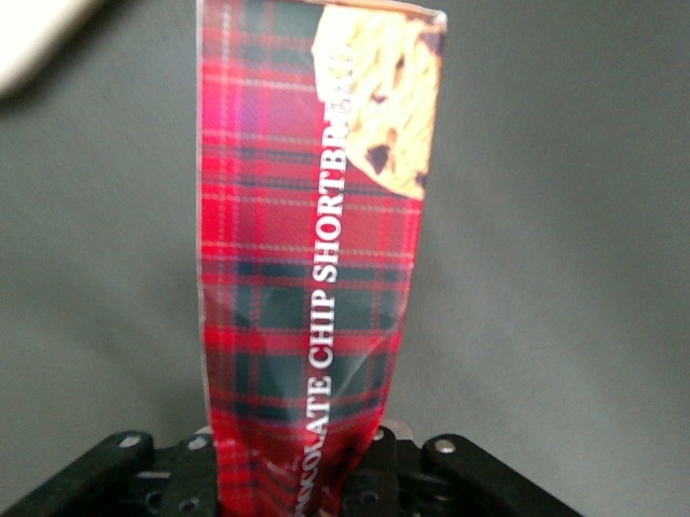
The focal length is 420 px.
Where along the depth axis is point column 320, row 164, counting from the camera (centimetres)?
7.6 centimeters

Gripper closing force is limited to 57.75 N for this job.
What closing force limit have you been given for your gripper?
57.75 N

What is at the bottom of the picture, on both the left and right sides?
Those are the black jaws of your gripper.

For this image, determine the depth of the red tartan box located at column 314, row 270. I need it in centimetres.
8.0 centimeters

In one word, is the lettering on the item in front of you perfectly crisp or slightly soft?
Soft

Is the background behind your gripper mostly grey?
Yes, it's mostly grey.

